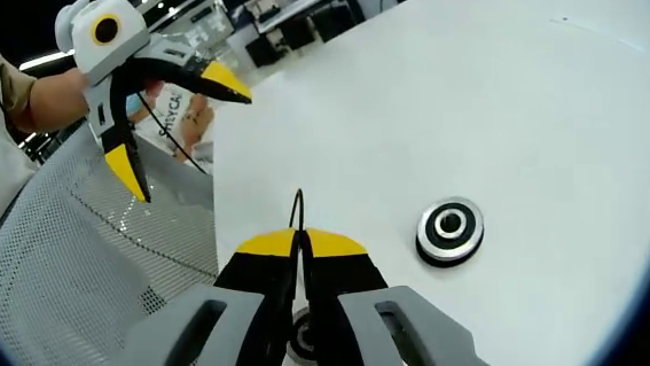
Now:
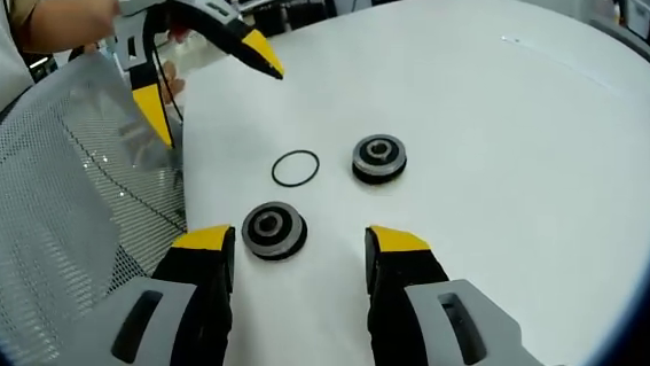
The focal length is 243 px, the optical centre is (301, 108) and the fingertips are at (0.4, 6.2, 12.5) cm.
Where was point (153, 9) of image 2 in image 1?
[117, 72]
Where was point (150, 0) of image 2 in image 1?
[111, 64]
